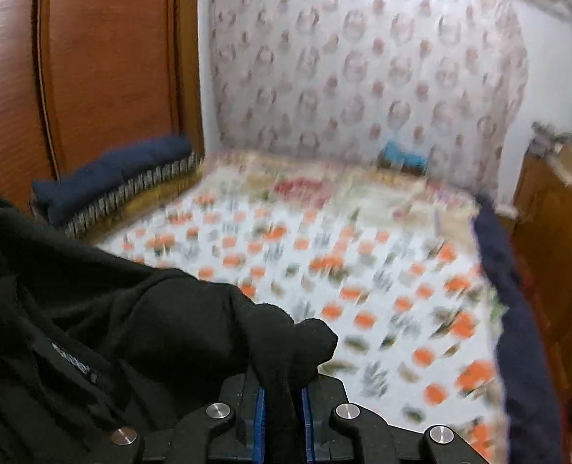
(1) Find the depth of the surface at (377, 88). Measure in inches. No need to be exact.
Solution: Roughly 69 in from the viewpoint.
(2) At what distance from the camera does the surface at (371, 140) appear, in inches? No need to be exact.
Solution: Depth: 76 in.
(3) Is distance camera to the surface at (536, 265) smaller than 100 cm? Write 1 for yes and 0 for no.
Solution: 0
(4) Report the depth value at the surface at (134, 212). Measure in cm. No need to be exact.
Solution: I'd estimate 42 cm.
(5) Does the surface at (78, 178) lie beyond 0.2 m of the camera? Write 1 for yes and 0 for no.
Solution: 1
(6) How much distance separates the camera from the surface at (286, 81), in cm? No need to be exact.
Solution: About 193 cm from the camera.
